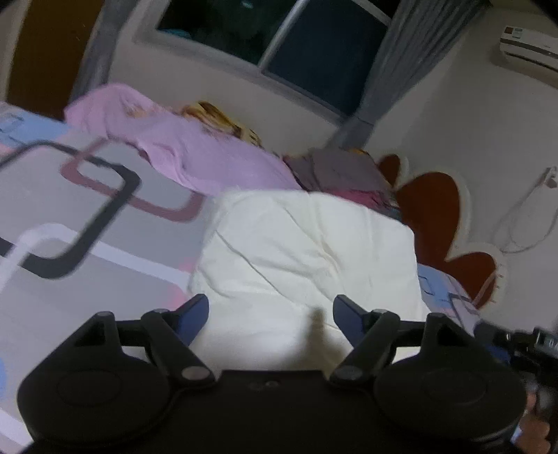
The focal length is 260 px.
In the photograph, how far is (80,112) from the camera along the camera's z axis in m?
0.701

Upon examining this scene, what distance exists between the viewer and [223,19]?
1229 millimetres

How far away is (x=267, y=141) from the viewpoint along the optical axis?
1754 millimetres

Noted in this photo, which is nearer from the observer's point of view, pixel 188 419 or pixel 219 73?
pixel 188 419

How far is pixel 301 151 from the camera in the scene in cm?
183.0

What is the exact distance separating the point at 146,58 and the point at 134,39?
18.2 centimetres

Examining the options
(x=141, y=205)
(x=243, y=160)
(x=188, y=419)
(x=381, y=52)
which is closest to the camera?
(x=188, y=419)

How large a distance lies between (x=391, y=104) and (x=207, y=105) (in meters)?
1.300

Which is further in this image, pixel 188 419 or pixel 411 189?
pixel 411 189

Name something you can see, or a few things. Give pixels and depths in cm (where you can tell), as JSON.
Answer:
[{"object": "pink garment", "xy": [209, 157], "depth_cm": 61.7}, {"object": "patterned bedsheet", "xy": [70, 217], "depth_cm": 25.7}, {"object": "red flower-shaped headboard", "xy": [432, 210], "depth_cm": 130.9}, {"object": "cream-white garment", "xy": [307, 251]}]

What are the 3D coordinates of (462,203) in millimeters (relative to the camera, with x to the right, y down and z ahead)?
(1048, -182, 1131)

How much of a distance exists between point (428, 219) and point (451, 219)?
158mm

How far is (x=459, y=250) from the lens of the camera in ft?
3.573

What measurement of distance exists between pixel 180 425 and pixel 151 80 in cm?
186.1

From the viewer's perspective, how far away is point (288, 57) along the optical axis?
1447mm

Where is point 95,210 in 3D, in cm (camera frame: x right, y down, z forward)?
(-23.6, -3.4, 28.8)

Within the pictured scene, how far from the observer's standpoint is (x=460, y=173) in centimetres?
122.4

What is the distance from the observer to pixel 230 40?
4.383 feet
